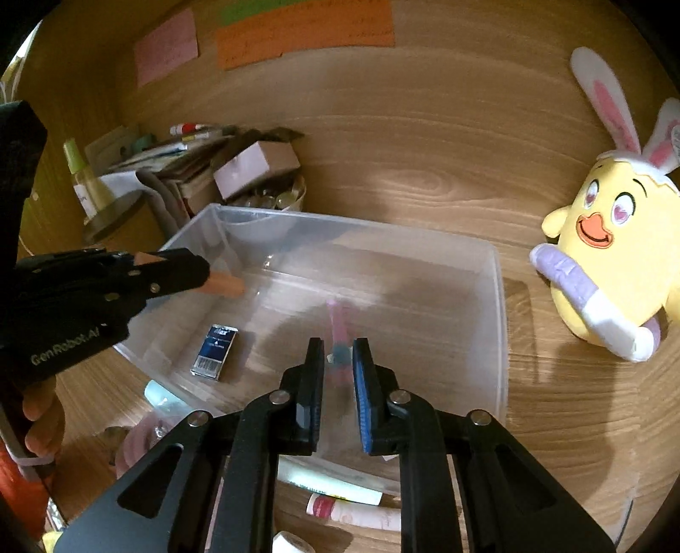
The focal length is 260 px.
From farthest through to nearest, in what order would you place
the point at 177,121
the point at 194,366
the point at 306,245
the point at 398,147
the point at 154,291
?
the point at 177,121, the point at 398,147, the point at 306,245, the point at 194,366, the point at 154,291

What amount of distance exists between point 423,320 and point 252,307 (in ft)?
0.51

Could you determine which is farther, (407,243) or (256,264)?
(256,264)

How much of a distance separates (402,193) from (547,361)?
0.24m

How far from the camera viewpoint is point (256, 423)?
0.221 feet

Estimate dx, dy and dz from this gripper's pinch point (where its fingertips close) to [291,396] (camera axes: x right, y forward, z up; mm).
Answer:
(-16, -48, -2)

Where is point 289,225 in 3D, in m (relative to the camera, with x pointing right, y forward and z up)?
(-0.039, 0.216, 0.048)

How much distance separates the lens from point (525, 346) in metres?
0.18

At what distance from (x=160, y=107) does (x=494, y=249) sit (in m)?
0.47

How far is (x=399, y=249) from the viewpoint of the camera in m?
0.19

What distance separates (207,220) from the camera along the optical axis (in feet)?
0.76

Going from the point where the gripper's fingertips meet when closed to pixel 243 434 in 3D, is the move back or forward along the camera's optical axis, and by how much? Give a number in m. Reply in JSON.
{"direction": "back", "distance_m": 0.067}

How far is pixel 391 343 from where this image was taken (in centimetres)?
20.1

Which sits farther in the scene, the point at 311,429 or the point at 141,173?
the point at 141,173

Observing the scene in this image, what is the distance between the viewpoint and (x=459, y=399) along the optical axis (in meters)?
0.16

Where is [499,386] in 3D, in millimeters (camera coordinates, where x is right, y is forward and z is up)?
(75, 97, -48)

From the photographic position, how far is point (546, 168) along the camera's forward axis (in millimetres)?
193

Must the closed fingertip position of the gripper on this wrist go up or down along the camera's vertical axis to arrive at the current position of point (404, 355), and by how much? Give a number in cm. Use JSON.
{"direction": "down", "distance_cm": 2.0}

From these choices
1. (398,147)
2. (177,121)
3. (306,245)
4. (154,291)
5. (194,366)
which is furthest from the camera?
(177,121)

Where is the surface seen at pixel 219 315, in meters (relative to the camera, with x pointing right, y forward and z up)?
(-0.113, 0.236, -0.032)

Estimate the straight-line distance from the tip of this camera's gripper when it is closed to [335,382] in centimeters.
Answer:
6.0

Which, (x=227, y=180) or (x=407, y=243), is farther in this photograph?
(x=227, y=180)

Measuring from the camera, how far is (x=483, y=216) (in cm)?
26.6

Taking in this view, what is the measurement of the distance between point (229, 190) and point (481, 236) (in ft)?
0.98

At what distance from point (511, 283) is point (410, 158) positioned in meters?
0.17

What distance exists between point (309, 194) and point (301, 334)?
19.1cm

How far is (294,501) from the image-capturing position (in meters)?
0.12
